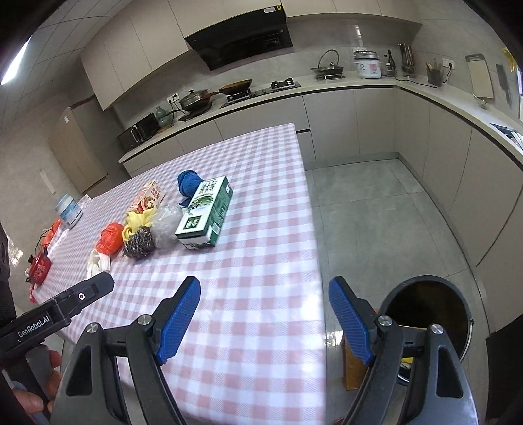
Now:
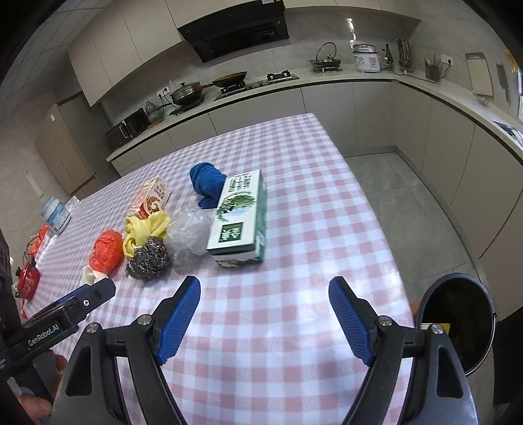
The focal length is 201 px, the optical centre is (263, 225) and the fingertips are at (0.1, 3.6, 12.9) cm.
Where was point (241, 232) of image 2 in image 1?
[198, 222]
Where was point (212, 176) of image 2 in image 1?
[191, 181]
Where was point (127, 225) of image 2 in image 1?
[127, 218]
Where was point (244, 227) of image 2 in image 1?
[201, 218]
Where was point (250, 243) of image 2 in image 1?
[201, 230]
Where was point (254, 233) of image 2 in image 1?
[207, 223]
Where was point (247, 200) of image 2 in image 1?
[208, 199]
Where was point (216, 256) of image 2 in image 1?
[182, 239]
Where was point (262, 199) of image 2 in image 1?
[224, 199]
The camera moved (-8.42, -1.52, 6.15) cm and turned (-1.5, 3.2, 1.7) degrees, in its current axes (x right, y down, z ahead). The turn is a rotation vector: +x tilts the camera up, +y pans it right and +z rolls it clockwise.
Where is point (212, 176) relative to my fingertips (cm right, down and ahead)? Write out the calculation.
Same point in image 1: (191, 181)
Lens distortion: too large to triangulate
Depth ≈ 29.3 cm
Right of the camera ≈ -7.7 cm
Down from the camera ≈ -7.5 cm
Offset = (right, down, depth) − fingertips = (-7.7, -7.5, 29.3) − (0.1, 3.6, 12.9) = (-7.8, -11.1, 16.4) cm
Would the fingertips close on that exact spot? no
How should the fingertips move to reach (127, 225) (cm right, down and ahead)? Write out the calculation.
Same point in image 1: (127, 218)
Lens distortion: too large to triangulate
Depth ≈ 26.2 cm
Right of the camera ≈ -21.1 cm
Down from the camera ≈ 0.0 cm
Offset = (right, down, depth) − fingertips = (-21.1, 0.0, 26.2) − (0.1, 3.6, 12.9) = (-21.2, -3.6, 13.3) cm
Would the fingertips close on that exact spot? no
